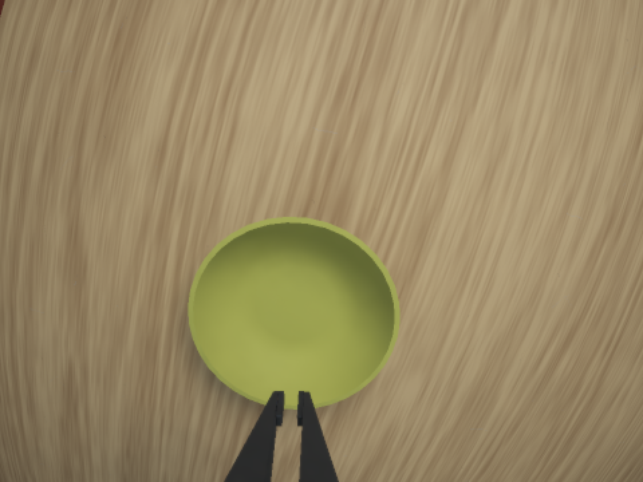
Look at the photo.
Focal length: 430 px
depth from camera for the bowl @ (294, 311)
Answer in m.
0.260 meters
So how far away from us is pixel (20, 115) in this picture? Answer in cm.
23.1 centimeters
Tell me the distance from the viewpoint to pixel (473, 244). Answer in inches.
10.0 inches
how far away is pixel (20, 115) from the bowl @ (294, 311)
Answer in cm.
22.5 centimeters
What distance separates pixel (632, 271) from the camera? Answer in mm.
259 millimeters
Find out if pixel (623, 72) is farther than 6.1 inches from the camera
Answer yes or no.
yes
